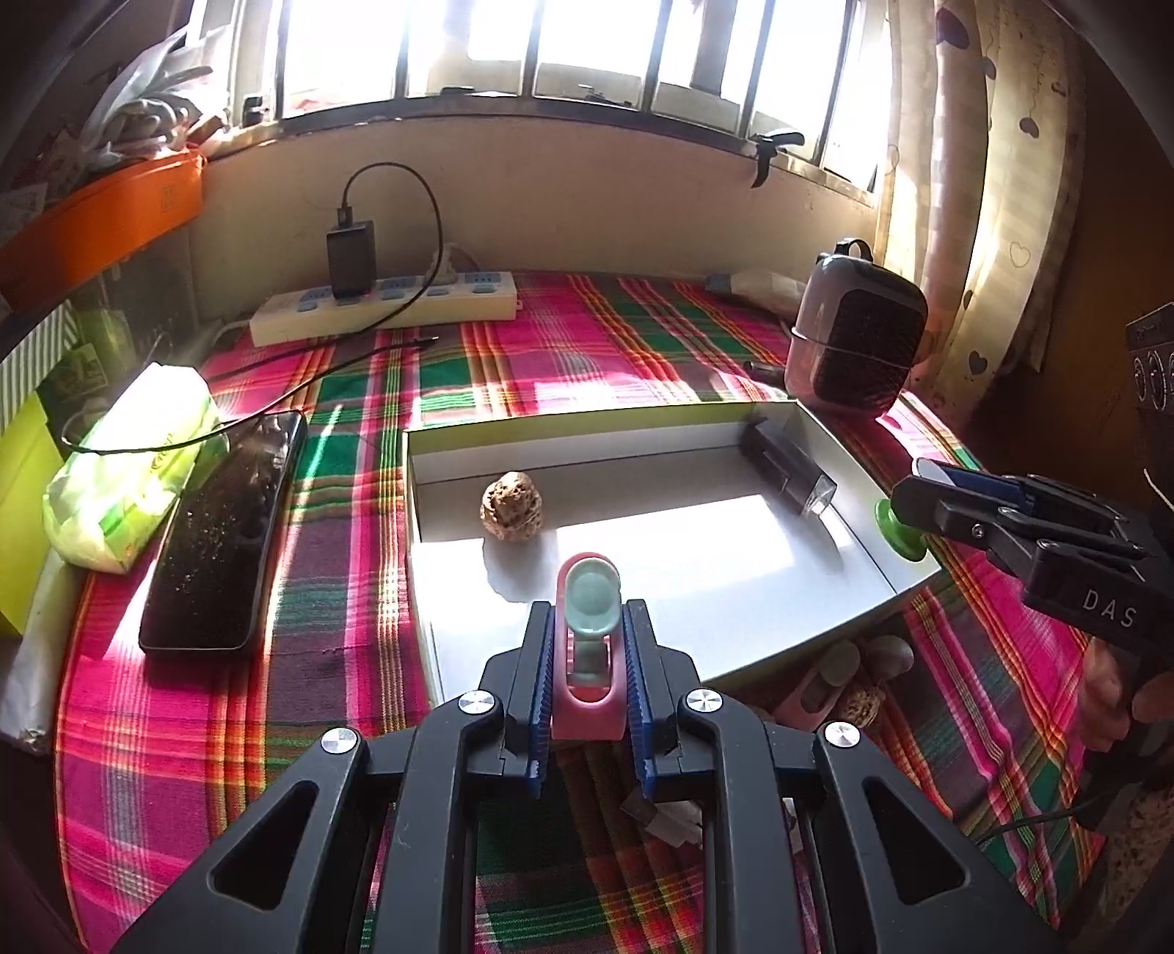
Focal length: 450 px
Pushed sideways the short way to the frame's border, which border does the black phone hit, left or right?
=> left
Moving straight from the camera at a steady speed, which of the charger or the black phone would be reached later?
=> the charger
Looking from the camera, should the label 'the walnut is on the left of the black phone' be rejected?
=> yes
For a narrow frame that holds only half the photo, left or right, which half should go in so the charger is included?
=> left
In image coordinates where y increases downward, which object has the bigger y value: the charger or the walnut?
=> the walnut
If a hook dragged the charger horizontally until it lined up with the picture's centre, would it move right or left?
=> right
